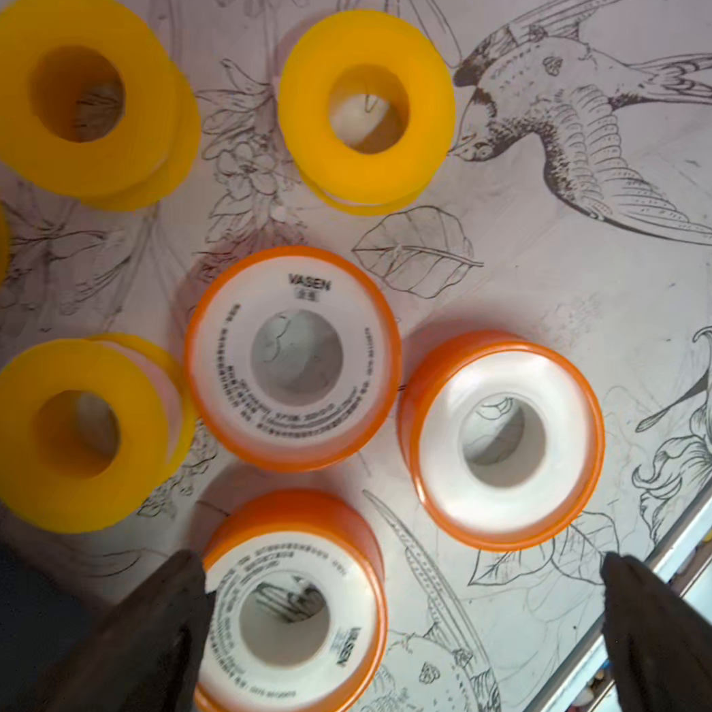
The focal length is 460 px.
Which way must the yellow spool at <64, 43> move to be centred horizontally in the photo, right or left?
right
Would advancing the gripper 7cm along its pointing direction leave the fingertips short of the point level with the yellow spool at <64, 43>? Answer yes or no.
yes
From the viewpoint of the camera, is the yellow spool at <64, 43> to the right or left of the labelled spool at <504, 482>?
left
Which way along the image's horizontal axis does the printed spool at <290, 340> need to go to meet the yellow spool at <64, 43>? Reply with left or right.
left
In which vertical direction within the image would the gripper move away from the yellow spool at <64, 43>?
down
To be placed on the labelled spool at <504, 482>, does the yellow spool at <64, 43> have to go down or up in the frame?
down
